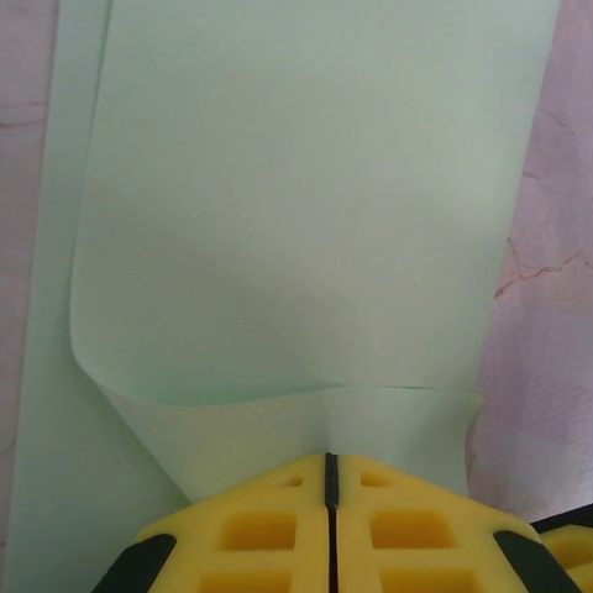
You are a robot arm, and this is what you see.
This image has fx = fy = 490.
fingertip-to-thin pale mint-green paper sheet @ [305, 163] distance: 2.3 inches.
